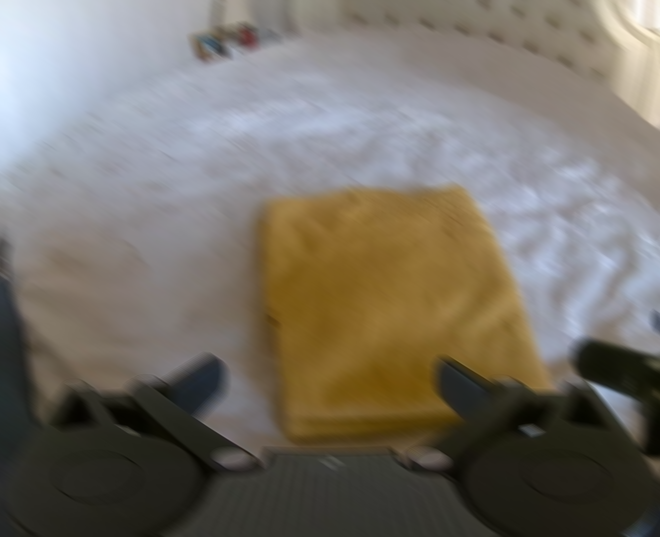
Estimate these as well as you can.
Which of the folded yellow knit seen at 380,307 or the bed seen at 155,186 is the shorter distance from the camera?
the folded yellow knit
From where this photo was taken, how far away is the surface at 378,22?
approximately 121.4 centimeters
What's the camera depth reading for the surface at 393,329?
approximately 22.0 centimeters
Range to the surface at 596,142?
approximately 54.0 centimeters
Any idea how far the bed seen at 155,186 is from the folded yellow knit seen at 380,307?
approximately 34.2 centimeters
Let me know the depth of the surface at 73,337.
approximately 22.5 centimeters
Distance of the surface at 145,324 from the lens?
approximately 24.3 centimeters
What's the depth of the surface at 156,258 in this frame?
approximately 29.8 centimeters
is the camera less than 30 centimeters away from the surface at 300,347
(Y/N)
Y
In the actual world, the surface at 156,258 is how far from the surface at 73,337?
approximately 11.3 centimeters
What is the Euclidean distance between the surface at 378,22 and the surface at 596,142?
approximately 113.0 centimeters
